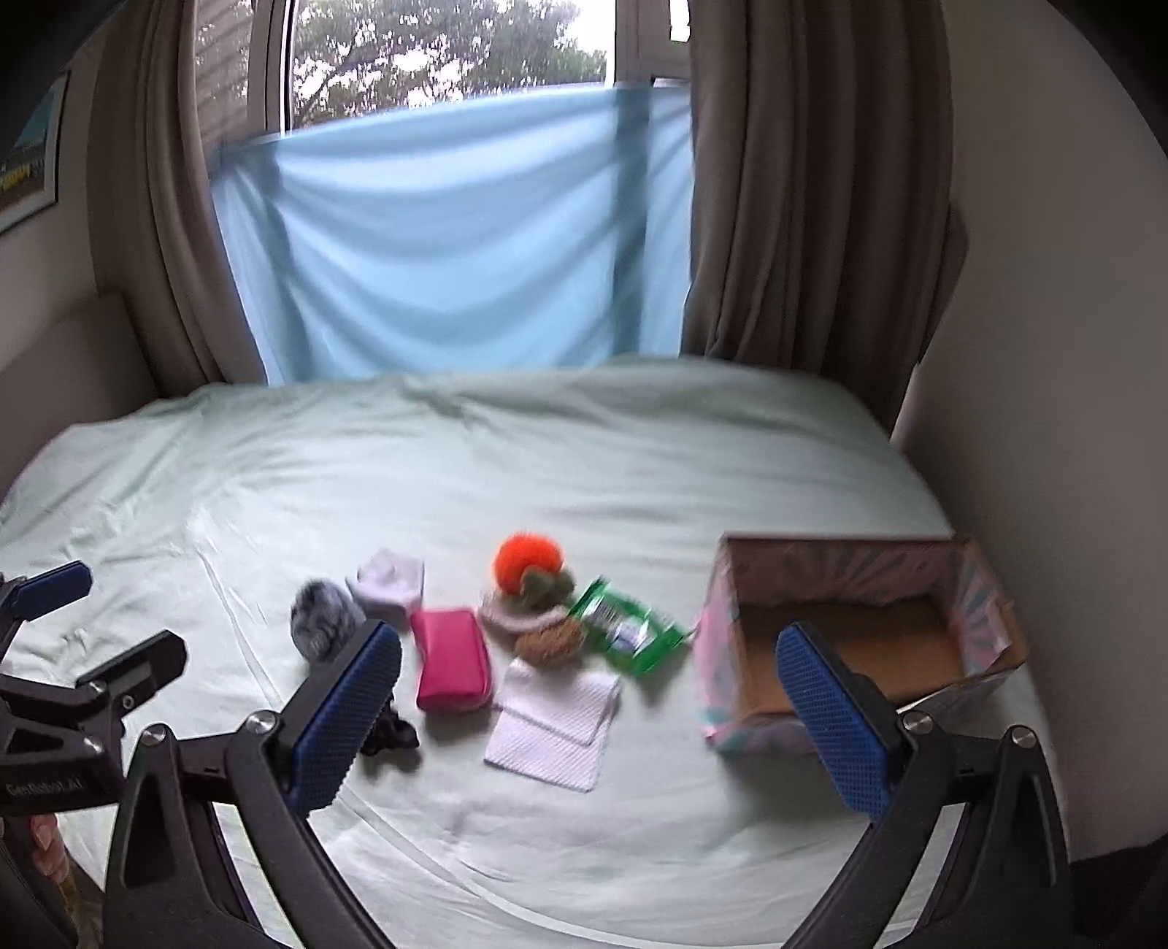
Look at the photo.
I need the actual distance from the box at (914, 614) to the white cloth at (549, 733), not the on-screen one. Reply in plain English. The distance is about 41.3 centimeters.
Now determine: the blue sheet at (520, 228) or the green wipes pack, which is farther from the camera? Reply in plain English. The more distant is the blue sheet.
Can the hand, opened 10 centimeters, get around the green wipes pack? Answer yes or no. yes
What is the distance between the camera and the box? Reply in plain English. 39.7 centimeters.
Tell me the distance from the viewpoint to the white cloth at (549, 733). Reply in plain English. Roughly 35.2 centimeters from the viewpoint.
